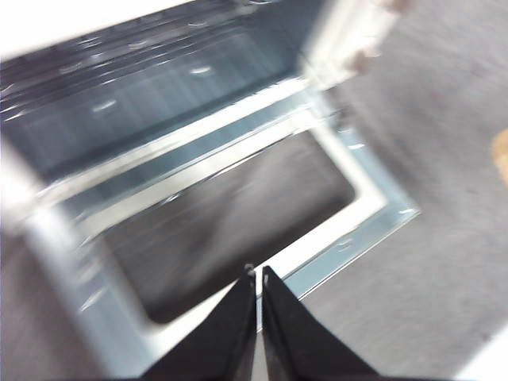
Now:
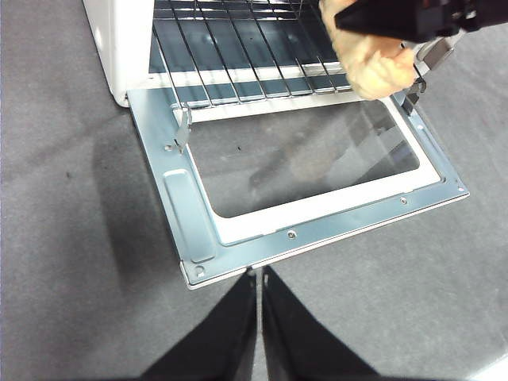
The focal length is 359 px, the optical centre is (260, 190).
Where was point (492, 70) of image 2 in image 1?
[440, 25]
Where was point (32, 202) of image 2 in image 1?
out of view
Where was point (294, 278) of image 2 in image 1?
hidden
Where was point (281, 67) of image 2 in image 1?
[192, 125]
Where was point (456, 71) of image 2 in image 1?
[398, 42]
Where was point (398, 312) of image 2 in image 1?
[366, 351]
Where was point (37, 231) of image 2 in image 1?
out of view
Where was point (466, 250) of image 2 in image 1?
[429, 257]
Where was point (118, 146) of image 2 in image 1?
[39, 265]
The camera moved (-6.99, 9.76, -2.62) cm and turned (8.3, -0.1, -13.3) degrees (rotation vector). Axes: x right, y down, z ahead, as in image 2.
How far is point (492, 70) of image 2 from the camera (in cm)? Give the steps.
In image 1: (440, 25)
Lens distortion: small
Without the rotation = (440, 25) rotated by (-8.3, 0.1, 13.3) degrees = (459, 127)
Disparity in y = 127 − 70 = 57 px
Pixels from centre = 127 − 190 = -63 px
Depth = (focal length × move down − pixels from centre × move ahead) ÷ disparity = (359 × 9.76 − (-63) × (-2.62)) ÷ 57 = (3503.84 − 165.06) ÷ 57 = 3338.78 ÷ 57 = 58.6 cm
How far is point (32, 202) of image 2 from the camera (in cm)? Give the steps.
In image 1: out of view, so can't triangulate
Depth by eye ≈ 26.7 cm
